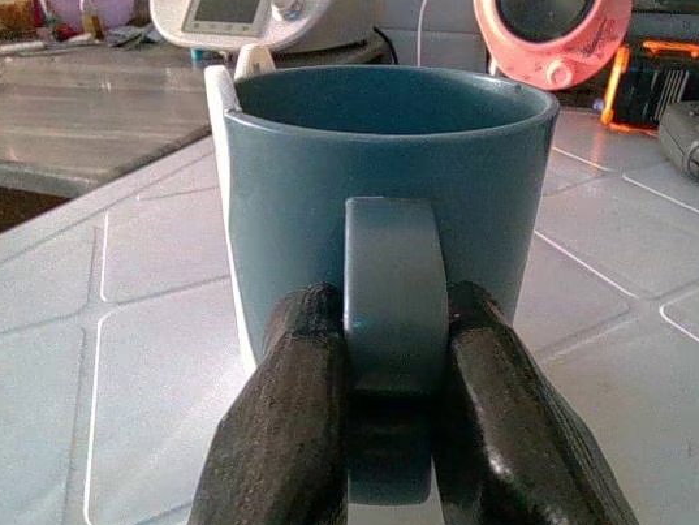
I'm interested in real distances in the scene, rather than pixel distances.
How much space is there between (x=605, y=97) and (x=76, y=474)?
0.43 m

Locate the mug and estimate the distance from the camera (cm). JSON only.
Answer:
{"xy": [387, 216], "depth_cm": 8.7}

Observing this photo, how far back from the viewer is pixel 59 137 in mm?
392

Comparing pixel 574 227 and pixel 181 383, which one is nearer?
pixel 181 383

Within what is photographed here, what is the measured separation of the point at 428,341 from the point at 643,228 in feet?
0.79

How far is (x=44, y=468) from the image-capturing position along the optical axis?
0.440 ft

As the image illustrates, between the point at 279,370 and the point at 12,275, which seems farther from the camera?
the point at 12,275

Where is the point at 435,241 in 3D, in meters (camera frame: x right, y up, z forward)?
(0.013, 0.003, 0.083)

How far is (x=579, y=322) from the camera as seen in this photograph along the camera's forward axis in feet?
0.63

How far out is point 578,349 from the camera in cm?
18.0

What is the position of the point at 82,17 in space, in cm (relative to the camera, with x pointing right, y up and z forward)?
(-41.4, 37.8, 82.3)

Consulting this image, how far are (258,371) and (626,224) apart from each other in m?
0.25

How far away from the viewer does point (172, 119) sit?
0.44m

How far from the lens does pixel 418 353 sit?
0.07 m

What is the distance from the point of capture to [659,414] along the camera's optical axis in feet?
0.51

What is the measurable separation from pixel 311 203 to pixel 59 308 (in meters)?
0.15

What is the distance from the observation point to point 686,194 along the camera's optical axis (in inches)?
12.06

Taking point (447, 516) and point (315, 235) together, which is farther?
point (315, 235)
